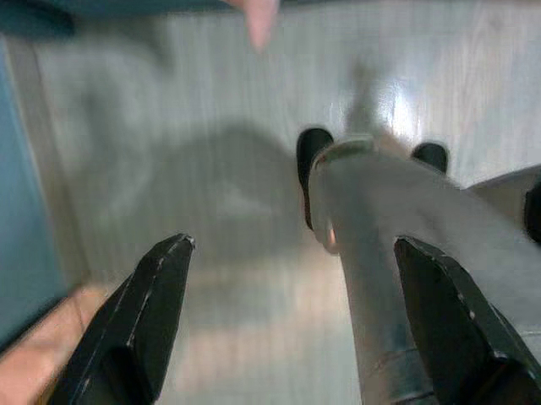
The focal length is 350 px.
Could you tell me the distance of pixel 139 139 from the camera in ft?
1.939

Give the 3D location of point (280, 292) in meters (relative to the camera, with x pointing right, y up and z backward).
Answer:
(0.014, -0.175, -0.658)

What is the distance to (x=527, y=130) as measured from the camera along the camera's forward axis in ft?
1.930

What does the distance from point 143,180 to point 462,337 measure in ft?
1.970

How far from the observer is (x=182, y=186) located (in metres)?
0.607

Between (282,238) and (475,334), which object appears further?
(282,238)

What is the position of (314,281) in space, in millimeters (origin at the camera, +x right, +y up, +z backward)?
(78, -153, -654)

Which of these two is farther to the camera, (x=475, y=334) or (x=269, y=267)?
(x=269, y=267)

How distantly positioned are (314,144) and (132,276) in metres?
0.503

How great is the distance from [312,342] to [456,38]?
1.976 ft

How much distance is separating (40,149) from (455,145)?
2.300 feet

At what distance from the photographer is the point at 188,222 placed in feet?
2.036

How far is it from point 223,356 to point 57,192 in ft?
1.442

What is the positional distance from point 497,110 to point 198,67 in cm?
50.6

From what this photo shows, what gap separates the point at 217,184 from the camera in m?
0.603

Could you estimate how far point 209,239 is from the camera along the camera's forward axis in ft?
2.056

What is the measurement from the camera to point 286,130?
0.579m

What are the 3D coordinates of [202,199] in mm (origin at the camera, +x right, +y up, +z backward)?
(-125, 3, -611)

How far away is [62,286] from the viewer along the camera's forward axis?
0.599 metres

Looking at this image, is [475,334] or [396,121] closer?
[475,334]

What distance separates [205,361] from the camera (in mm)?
695
